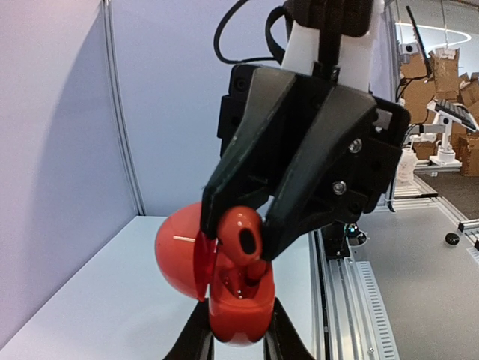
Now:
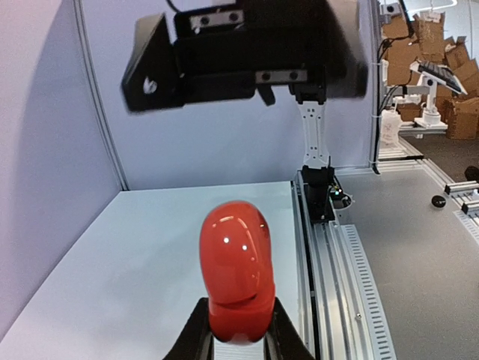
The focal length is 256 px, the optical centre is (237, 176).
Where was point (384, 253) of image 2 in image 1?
[397, 290]
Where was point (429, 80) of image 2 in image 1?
[445, 119]
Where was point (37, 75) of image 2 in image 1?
[65, 93]
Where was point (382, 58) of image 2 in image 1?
[400, 97]
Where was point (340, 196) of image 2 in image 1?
[356, 233]
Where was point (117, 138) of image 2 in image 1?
[137, 163]
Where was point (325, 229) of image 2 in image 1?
[340, 265]
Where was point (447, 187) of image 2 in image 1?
[460, 224]
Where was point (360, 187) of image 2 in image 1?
[375, 225]
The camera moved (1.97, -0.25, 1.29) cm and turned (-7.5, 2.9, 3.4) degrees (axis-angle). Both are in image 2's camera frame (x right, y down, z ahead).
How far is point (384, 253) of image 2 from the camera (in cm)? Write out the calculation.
In image 1: (397, 290)
Lens distortion: too large to triangulate
Depth ~ 51.1 cm
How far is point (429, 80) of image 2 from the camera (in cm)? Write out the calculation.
In image 1: (445, 119)
Lens distortion: too large to triangulate
Depth ~ 68.7 cm
